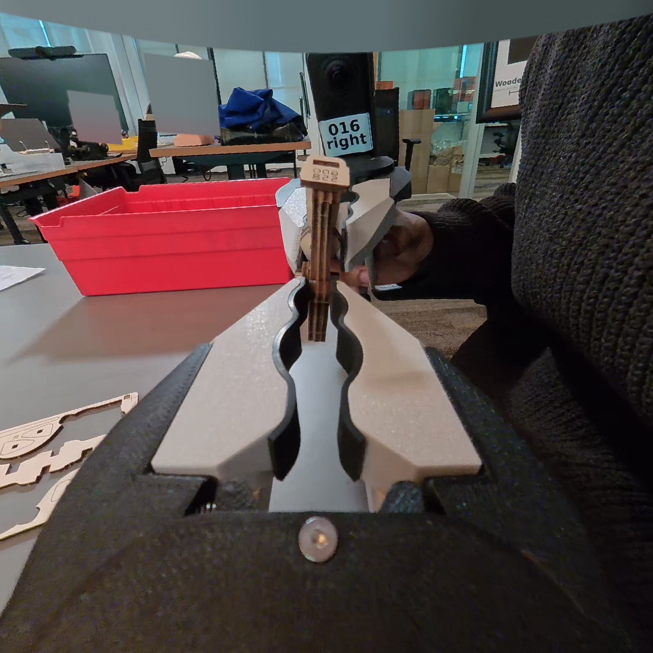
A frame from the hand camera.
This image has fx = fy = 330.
Question: Is the slim laminated wooden model assembly located at (320,259) located more distant from the camera compared to point (70,486)?
Answer: yes

Question: How far apart are point (70,486) and the red plastic bin located at (168,233) in real space, point to point?
Answer: 14.5 inches

Question: Please report the distance between the lens and the red plastic bin located at (168,233).
Answer: 14.8 inches

Question: What's the range from the camera to the grey counter located at (35,345)?
Answer: 13.2 inches

Question: Camera-wise, point (567,276) or the dark knitted sleeve located at (470,251), which is closer?
Answer: point (567,276)

